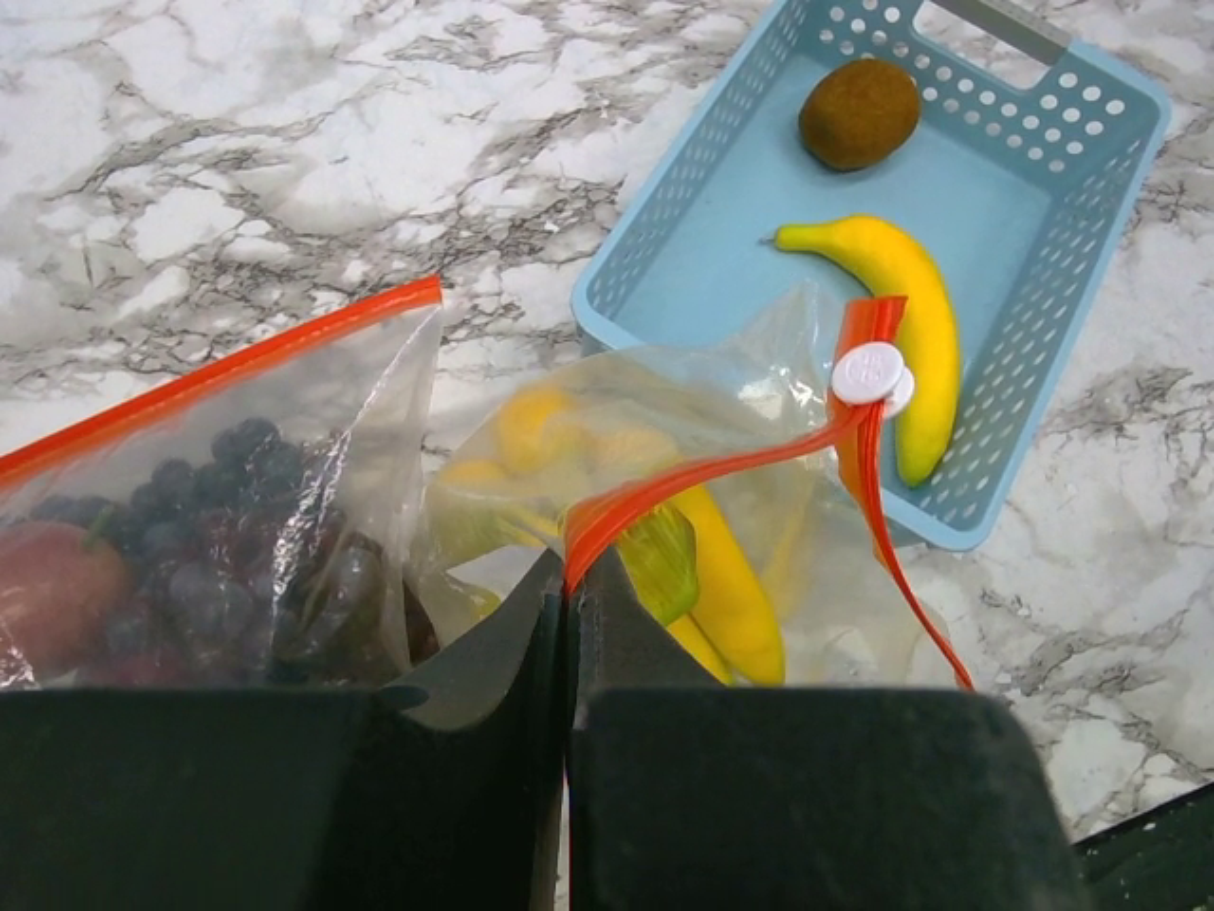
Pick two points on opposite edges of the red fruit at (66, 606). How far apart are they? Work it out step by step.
Physical size: about 5.4 cm
Edges: (66, 524), (66, 670)
Size in pixels = 670 - 524 = 146 px
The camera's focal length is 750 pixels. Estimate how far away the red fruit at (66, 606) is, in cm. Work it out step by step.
Distance from the camera = focal length * physical size / size in pixels = 750 * 5.4 / 146 = 27.7 cm
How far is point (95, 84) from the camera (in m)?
0.419
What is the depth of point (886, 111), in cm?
41.7
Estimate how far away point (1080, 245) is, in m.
0.387
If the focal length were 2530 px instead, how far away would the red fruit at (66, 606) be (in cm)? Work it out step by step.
Distance from the camera = focal length * physical size / size in pixels = 2530 * 5.4 / 146 = 93.6 cm
